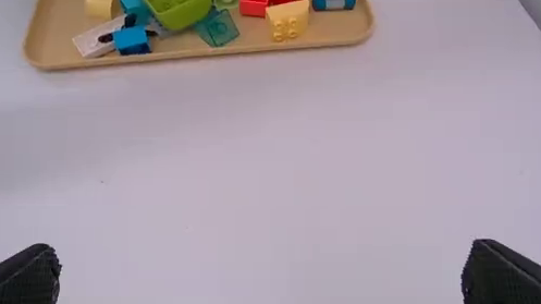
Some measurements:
- Moving the tray at 184,51 away from the photo's centre by pulling: which side is the puller on, right or left?
- left
- Is the tray at 184,51 neither right of the centre nor in the exact middle of the photo?
- yes
